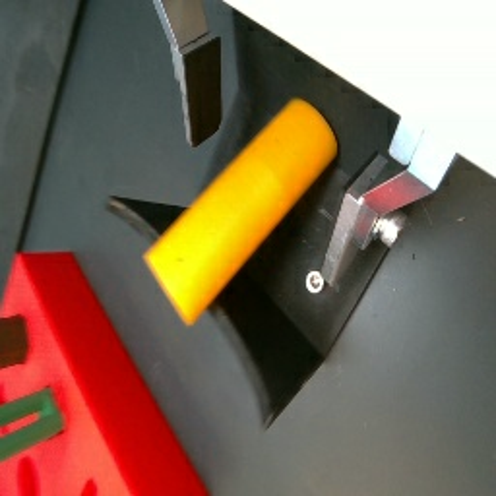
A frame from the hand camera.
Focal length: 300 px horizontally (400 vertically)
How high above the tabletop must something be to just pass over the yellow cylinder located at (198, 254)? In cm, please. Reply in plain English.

It reaches 8.1cm.

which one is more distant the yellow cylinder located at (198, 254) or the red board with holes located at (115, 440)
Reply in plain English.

My answer is the red board with holes.

